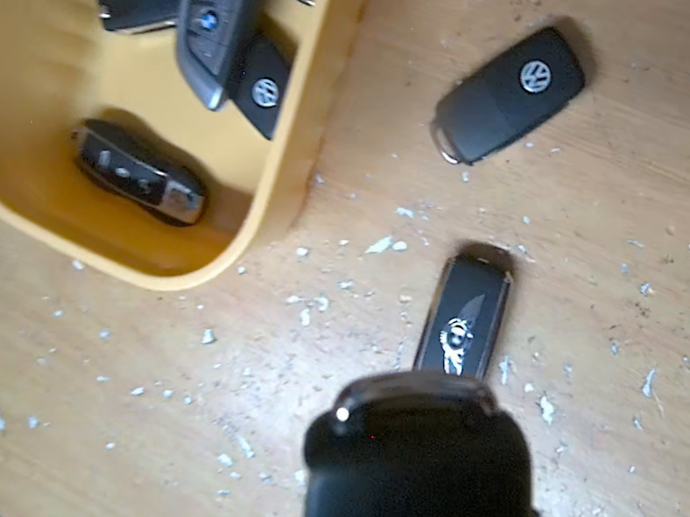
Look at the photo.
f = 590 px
If I push the round-badge key at (x=511, y=94) from its left side, will it move toward the centre or away from the centre of the photo? Format: JSON
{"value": "away from the centre"}
Trimming the image from the bottom edge upward, which of the winged-badge key at (x=463, y=322) or the round-badge key at (x=511, y=94) stays visible longer? Format: JSON
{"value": "the round-badge key"}
If you slide a card upward over the picture from the bottom, which of the round-badge key at (x=511, y=94) or the winged-badge key at (x=463, y=322) disappears sooner? Format: JSON
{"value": "the winged-badge key"}
